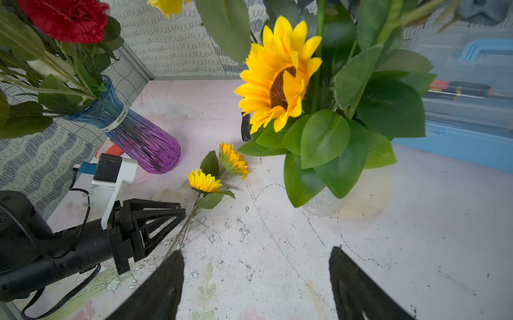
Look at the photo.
Prompt: Pulled directly away from the camera, would the big sunflower located at (289, 51) lead the way ahead of the red rose located at (72, 20)?
Response: No.

Prompt: To push the red rose located at (72, 20) away from the small sunflower located at (232, 161), which side of the red rose located at (72, 20) does my hand go on, left or right, from the camera's view?
Response: Right.

Prompt: Suppose the image is mirrored top-to-bottom; is the small sunflower located at (232, 161) then positioned higher in it than the big sunflower located at (289, 51)?
Response: Yes.

Prompt: To crop this photo so the big sunflower located at (289, 51) is cut out but the red rose located at (72, 20) stays in, which side should be trimmed: right or left?
Response: Right.

